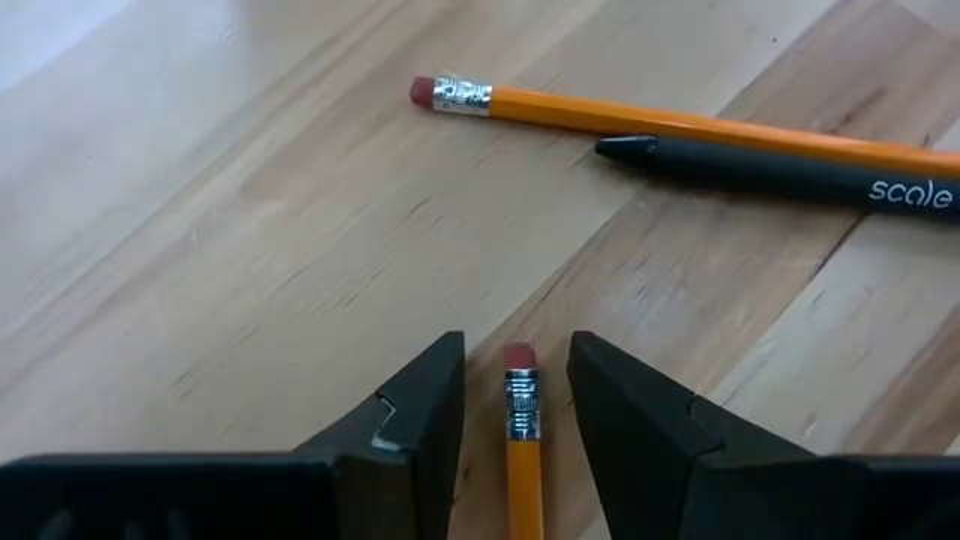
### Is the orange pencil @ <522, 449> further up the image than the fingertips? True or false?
false

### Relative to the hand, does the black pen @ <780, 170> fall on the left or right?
right

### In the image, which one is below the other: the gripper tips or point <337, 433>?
point <337, 433>

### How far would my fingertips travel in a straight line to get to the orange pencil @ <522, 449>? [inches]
0.8 in

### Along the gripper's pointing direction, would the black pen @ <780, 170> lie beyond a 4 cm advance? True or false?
false

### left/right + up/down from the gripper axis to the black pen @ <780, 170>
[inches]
right: 2.3 in; up: 1.6 in

